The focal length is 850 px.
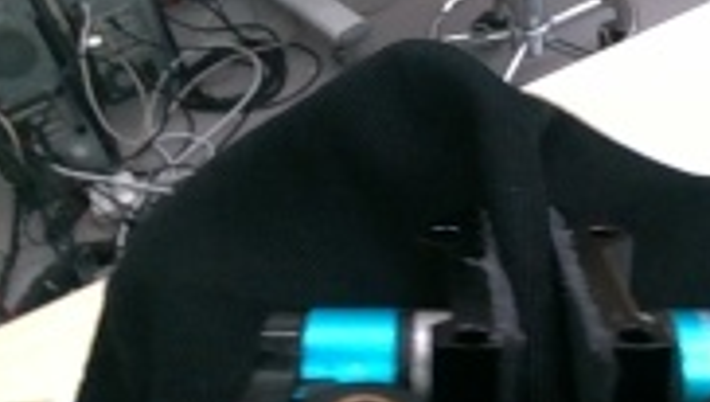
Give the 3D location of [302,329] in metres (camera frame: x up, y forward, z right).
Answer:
(-0.013, 0.089, -0.005)

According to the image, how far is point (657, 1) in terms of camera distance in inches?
59.32

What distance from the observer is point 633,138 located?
0.339 m

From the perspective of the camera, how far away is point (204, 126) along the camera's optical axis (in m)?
1.461

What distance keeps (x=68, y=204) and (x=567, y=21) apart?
842 mm

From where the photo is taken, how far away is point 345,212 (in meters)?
0.141

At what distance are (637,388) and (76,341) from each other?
0.970ft

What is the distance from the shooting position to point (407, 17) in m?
1.619

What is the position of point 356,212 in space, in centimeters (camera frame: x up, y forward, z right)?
(-0.2, 14.1, 0.1)

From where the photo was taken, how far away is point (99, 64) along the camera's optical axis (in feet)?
4.887

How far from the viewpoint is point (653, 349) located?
0.076m

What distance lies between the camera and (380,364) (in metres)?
0.084

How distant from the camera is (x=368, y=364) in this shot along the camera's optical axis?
0.084 metres

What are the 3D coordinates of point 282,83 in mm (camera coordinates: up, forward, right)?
(204, 1523, -122)
